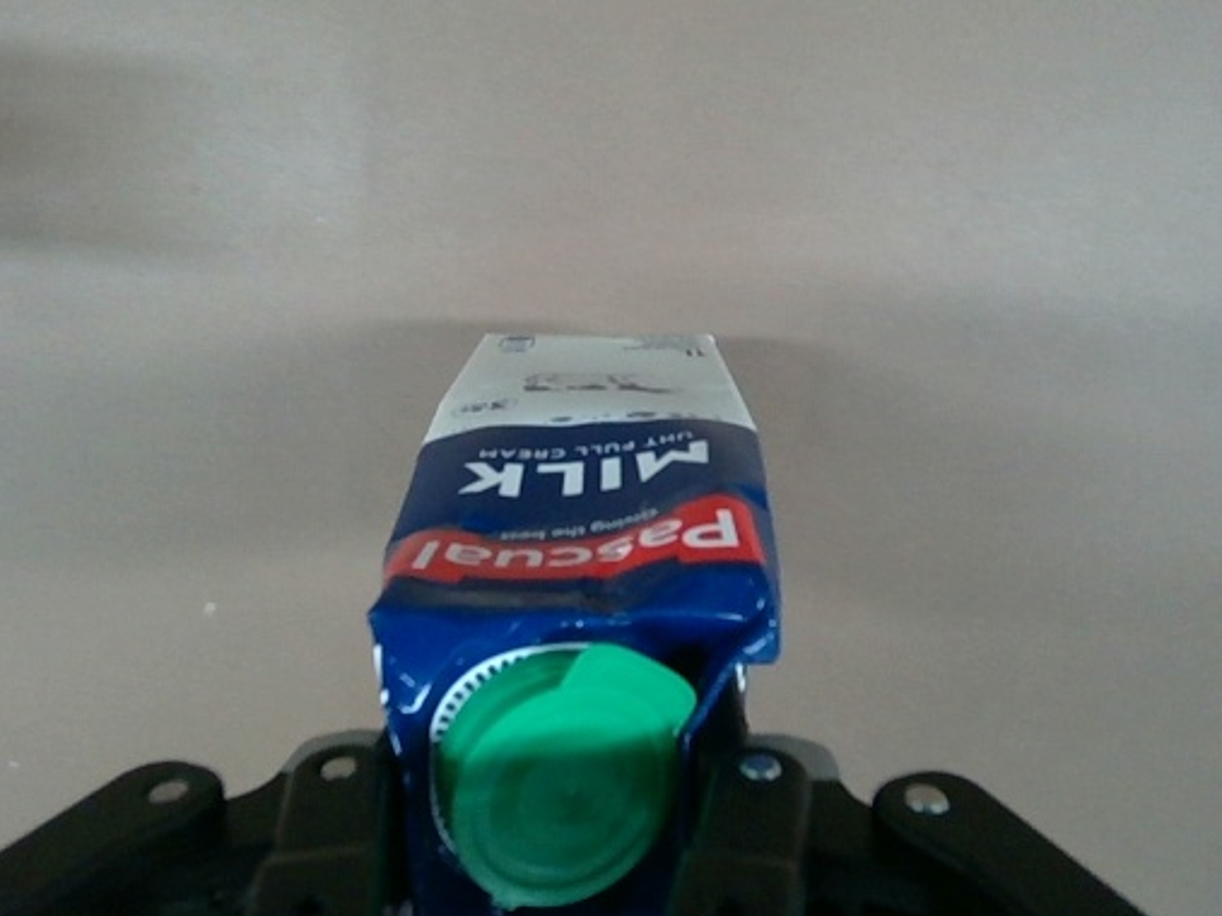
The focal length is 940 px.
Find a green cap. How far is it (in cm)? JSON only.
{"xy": [560, 758], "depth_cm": 11.5}
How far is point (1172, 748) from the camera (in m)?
0.419
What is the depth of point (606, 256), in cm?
37.2
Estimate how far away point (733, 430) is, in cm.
19.3
